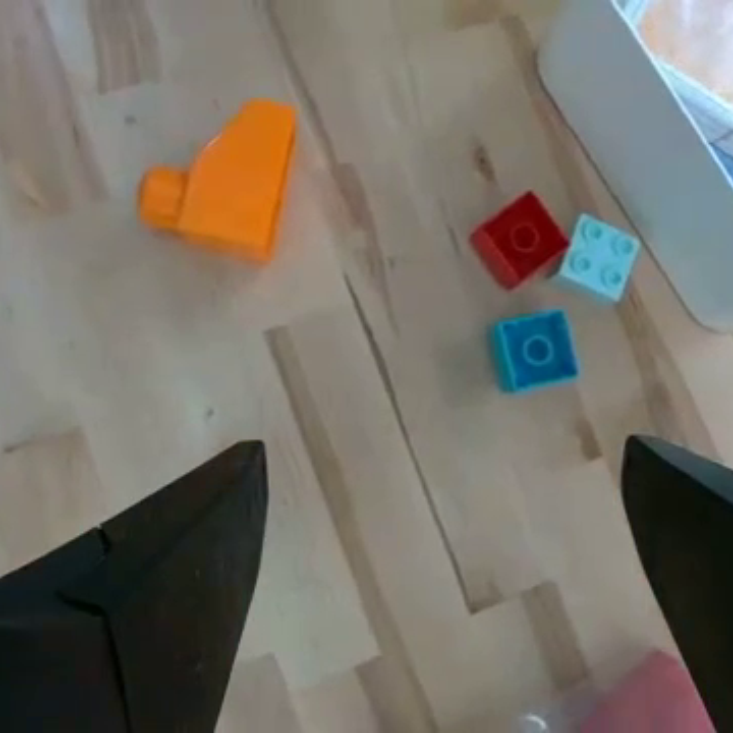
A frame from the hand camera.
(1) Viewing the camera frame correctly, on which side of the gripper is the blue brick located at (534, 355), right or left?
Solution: right
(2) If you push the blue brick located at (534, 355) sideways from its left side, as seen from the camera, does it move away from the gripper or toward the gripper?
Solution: away from the gripper
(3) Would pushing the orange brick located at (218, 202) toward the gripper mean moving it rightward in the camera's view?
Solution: yes
